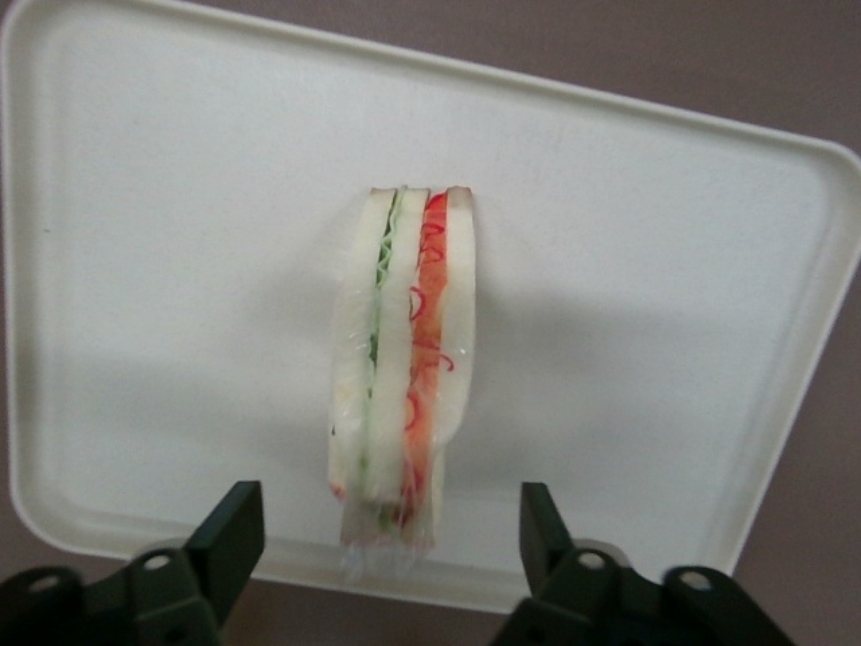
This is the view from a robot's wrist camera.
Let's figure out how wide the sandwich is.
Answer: Roughly 4.9 cm
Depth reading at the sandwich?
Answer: Roughly 18.0 cm
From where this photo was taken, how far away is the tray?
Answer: Roughly 24.4 cm
